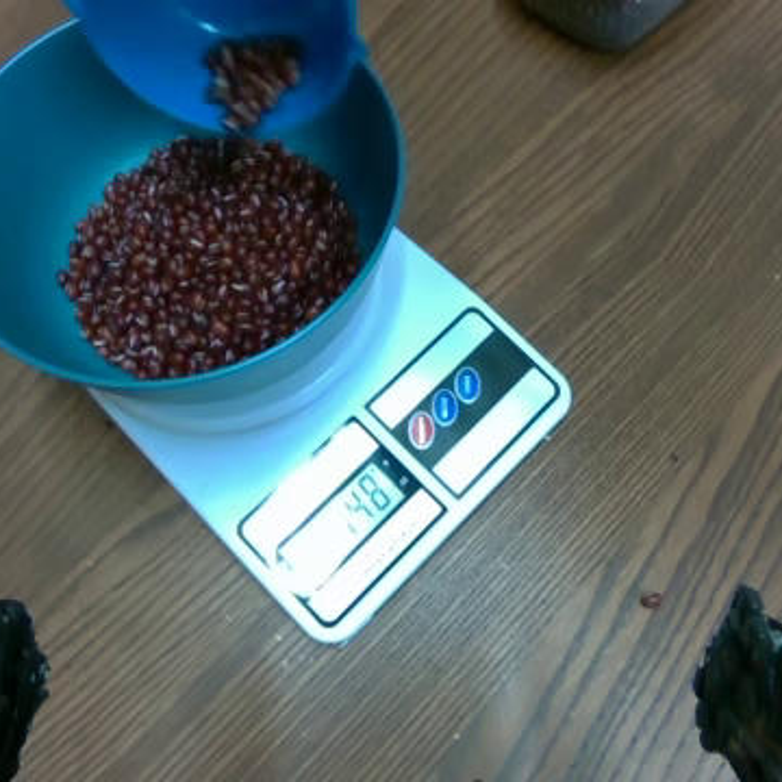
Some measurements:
The planar move that aligns the end effector with the scoop located at (153, 35) is 9.1 cm left and 7.7 cm up.
Seen from the wrist camera, the scale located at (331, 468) is offset from the fingertips by 2.2 cm left.
Compared with the fingertips, the bowl located at (57, 129) sits off to the side by 13.7 cm left.
To be level with the scale, the gripper must still advance 17.9 cm.
